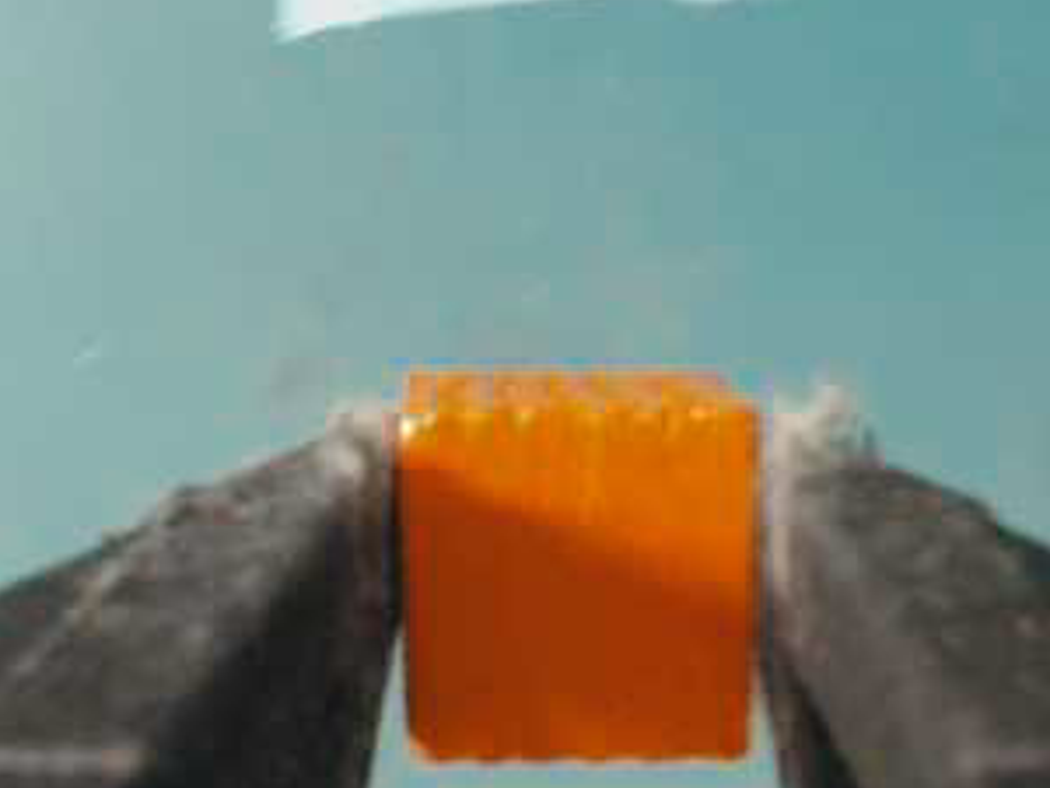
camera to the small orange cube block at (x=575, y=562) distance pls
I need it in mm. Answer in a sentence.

The depth of the small orange cube block at (x=575, y=562) is 140 millimeters.

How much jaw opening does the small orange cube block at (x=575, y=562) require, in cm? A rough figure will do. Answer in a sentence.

To grasp the small orange cube block at (x=575, y=562), the gripper must open about 2 centimeters.

